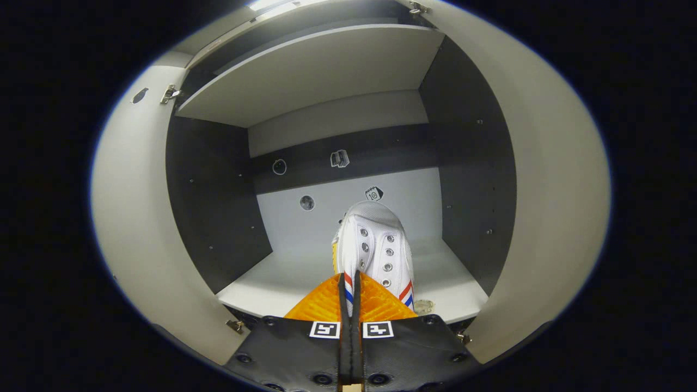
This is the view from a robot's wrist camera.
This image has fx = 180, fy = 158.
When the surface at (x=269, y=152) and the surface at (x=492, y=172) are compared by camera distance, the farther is the surface at (x=269, y=152).
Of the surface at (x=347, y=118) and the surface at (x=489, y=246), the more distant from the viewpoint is the surface at (x=347, y=118).
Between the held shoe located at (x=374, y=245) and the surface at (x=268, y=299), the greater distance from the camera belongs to the surface at (x=268, y=299).
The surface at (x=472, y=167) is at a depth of 0.21m.
